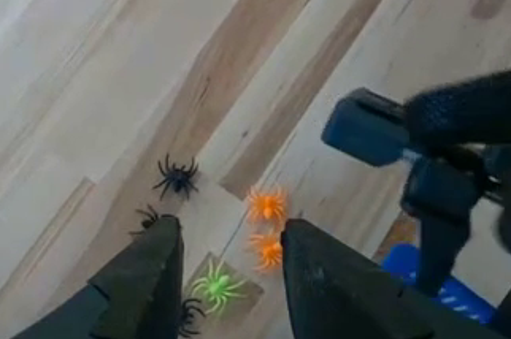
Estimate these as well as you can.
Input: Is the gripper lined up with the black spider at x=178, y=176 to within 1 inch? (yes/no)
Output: No
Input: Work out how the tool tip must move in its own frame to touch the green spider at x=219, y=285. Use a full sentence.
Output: Measured from the fingertips in the gripper's frame, the green spider at x=219, y=285 lies 0.8 centimeters to the right, 13.5 centimeters down and 18.5 centimeters forward.
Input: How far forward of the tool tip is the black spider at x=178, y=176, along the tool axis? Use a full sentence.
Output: Along where the gripper points, the separation between its tips and the black spider at x=178, y=176 is 23.0 centimeters.
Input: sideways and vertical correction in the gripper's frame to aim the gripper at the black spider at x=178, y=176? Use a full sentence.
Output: Aligning the claw with the black spider at x=178, y=176 in the tool frame takes 1.9 centimeters to the left and 7.8 centimeters down.
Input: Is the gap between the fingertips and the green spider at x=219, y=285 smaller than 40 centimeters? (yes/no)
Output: Yes
